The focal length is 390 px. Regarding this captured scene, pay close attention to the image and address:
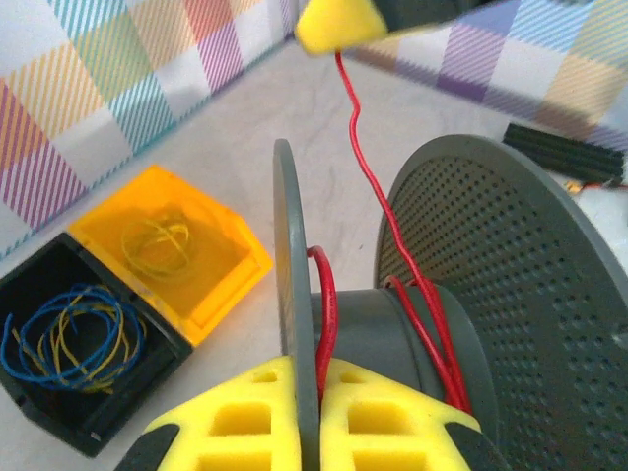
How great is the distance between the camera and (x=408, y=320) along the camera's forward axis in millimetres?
142

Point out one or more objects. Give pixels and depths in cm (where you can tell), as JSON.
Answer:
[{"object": "hub", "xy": [369, 329], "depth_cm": 13.8}, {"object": "black bin", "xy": [38, 270], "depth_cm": 38.4}, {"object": "yellow bin", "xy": [236, 277], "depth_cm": 40.6}, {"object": "red cable", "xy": [365, 170]}]

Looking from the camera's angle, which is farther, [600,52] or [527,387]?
[600,52]

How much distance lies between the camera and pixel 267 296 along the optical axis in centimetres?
43.6

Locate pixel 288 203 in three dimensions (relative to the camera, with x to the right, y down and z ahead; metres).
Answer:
(-0.006, -0.007, 0.087)

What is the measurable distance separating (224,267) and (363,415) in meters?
0.40

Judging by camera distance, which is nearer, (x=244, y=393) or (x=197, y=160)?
(x=244, y=393)

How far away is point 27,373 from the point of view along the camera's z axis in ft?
1.14

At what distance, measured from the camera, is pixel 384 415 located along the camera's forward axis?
72mm

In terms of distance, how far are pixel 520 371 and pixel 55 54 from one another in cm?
55.0

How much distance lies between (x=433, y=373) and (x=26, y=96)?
52.6 cm

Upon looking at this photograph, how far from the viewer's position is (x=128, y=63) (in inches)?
20.54

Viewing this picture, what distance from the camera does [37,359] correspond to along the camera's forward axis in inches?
14.36

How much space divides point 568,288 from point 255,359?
343 mm

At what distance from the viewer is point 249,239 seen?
41.0 cm

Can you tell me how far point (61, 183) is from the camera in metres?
0.52

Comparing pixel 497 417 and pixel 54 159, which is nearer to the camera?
pixel 497 417

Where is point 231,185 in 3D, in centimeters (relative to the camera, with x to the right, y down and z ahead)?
(-11.4, -6.9, 53.3)
